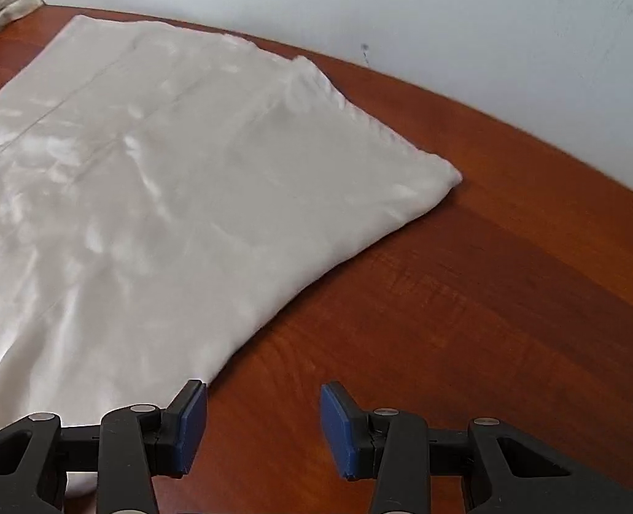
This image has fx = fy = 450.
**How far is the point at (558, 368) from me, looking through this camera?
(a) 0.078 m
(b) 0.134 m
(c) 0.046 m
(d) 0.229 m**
d

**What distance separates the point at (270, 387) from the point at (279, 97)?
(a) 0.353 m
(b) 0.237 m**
b

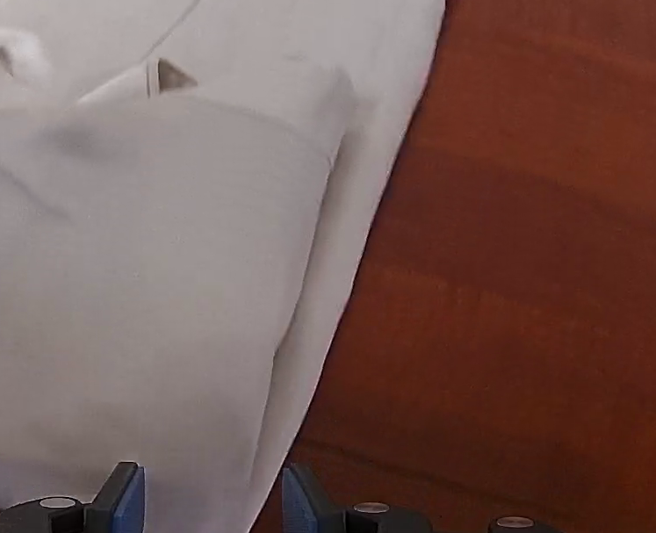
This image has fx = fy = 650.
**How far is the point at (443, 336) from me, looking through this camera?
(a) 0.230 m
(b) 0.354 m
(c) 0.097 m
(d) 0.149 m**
a

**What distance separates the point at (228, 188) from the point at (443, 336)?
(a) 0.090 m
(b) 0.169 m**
a

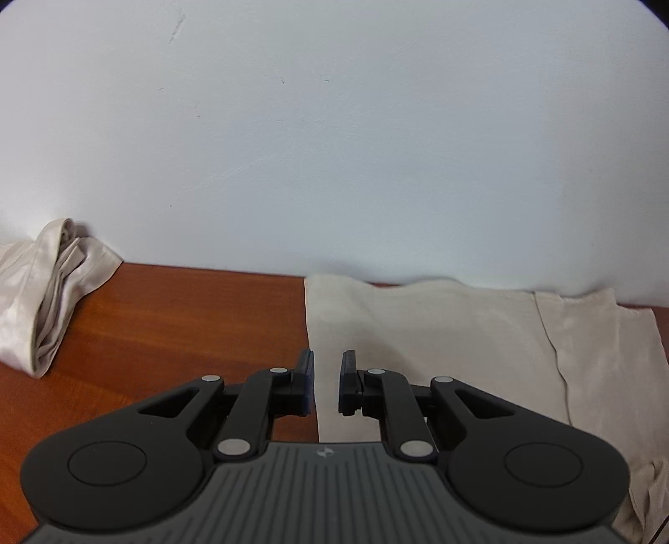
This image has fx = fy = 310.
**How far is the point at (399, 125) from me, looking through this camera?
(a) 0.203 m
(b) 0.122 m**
a

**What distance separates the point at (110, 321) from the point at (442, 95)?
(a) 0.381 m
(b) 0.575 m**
a

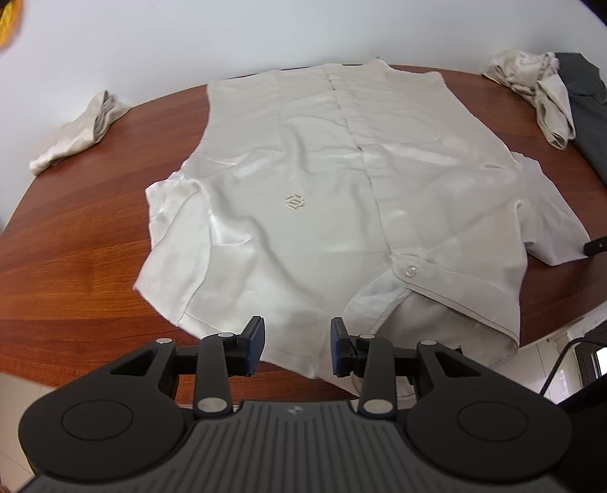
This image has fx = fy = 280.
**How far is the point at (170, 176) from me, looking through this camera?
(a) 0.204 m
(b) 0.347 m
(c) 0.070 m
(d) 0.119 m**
b

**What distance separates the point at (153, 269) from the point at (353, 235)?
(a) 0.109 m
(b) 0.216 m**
b

